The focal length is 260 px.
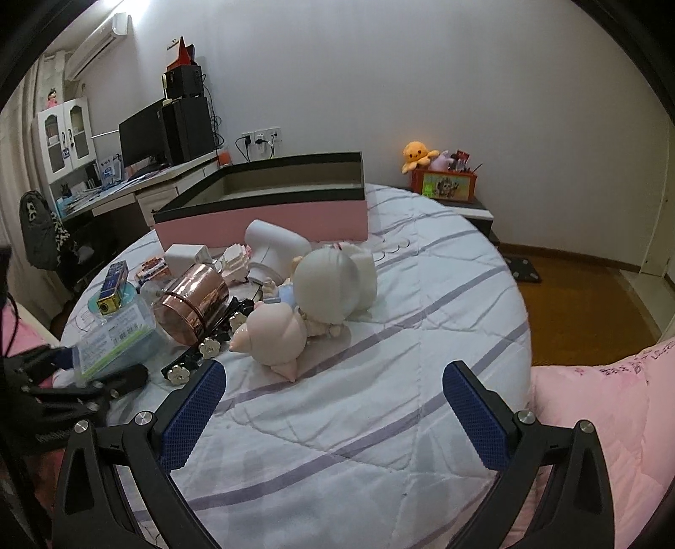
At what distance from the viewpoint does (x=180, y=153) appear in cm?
105.0

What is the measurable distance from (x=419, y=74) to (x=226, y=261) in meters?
1.40

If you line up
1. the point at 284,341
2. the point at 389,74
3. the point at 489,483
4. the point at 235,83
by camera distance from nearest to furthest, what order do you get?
the point at 489,483
the point at 284,341
the point at 389,74
the point at 235,83

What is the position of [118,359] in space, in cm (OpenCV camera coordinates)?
(-14.7, 4.9, 13.0)

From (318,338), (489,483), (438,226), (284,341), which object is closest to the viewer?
(489,483)

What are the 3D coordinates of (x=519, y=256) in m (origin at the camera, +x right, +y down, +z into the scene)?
(1.258, -0.220, 1.412)

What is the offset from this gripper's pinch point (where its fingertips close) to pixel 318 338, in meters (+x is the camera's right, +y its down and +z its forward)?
(-0.010, -0.004, 0.041)

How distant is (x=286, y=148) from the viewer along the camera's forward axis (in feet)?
4.30

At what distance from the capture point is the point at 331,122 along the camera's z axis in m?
1.19

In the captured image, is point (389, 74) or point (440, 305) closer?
point (440, 305)

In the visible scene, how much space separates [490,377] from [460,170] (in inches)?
51.35

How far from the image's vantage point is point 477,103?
37.97 inches

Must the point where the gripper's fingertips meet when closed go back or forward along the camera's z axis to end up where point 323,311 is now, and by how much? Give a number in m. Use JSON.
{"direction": "forward", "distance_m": 0.024}

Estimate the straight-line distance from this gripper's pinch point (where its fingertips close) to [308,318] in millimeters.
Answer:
40

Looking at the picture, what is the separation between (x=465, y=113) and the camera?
1.02 m

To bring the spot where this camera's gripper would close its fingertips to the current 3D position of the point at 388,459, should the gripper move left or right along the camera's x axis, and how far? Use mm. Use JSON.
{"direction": "right", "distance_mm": 26}

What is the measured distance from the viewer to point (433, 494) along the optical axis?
86 mm

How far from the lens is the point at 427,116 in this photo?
108.2 cm

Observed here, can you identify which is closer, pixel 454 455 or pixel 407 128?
pixel 454 455

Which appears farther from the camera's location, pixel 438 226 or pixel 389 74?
pixel 389 74

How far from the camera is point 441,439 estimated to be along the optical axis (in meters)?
0.11

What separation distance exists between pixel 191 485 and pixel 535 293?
162.3 centimetres

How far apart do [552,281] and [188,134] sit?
2.29 metres

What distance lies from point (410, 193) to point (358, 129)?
3.500ft

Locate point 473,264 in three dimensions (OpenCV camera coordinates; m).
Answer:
(0.134, -0.023, 0.221)

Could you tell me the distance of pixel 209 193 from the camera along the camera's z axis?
0.41 metres

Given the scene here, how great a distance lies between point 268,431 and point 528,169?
5.775 ft
